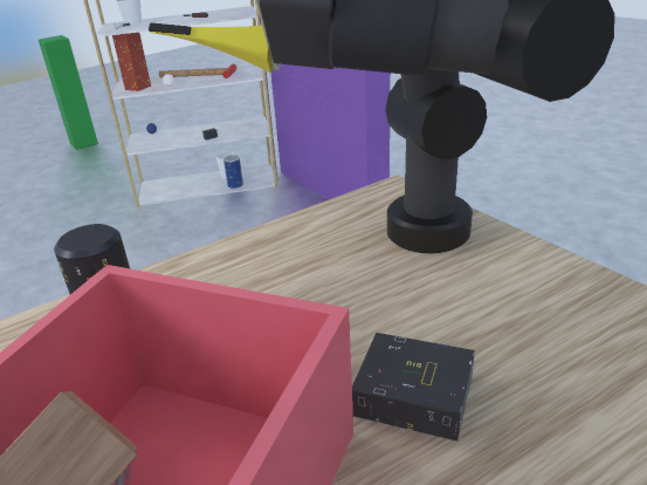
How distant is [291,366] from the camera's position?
0.413 meters

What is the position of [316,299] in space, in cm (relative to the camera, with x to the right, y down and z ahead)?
(-0.8, 5.9, 59.7)

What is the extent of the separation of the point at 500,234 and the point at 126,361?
442 millimetres

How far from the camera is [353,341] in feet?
1.757

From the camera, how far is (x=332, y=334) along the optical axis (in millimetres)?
358

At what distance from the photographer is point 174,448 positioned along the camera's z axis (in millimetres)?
430

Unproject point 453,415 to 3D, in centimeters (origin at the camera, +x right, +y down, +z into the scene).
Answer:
(9.3, 12.5, 41.8)

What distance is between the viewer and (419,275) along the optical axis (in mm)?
625

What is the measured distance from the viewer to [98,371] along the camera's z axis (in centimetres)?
43.6

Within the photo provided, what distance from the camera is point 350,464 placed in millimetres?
415

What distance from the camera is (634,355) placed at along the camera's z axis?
502 mm

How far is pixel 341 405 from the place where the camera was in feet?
1.296

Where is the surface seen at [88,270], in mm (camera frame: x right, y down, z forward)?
(-185, 22, 444)

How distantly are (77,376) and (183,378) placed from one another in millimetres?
86
